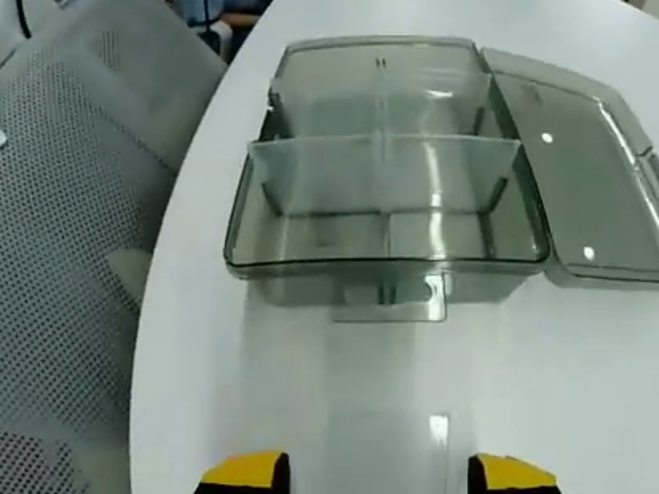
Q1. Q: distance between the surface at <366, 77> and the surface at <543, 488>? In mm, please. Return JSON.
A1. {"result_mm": 232}

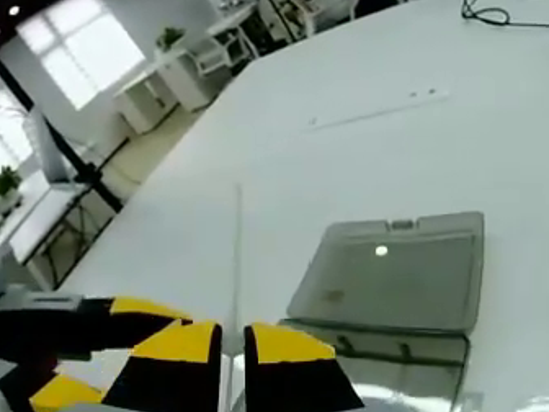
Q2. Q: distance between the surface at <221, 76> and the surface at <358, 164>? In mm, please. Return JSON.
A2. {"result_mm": 3783}

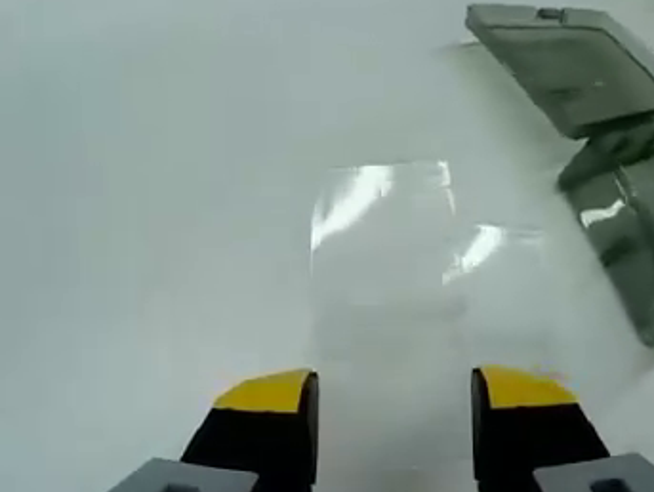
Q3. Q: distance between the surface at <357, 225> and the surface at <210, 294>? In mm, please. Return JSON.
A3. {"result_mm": 71}

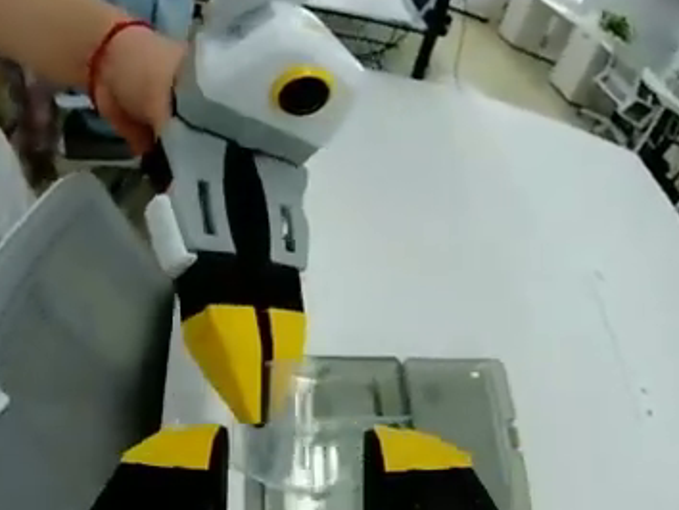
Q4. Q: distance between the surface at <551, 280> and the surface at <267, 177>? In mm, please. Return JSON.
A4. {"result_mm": 467}

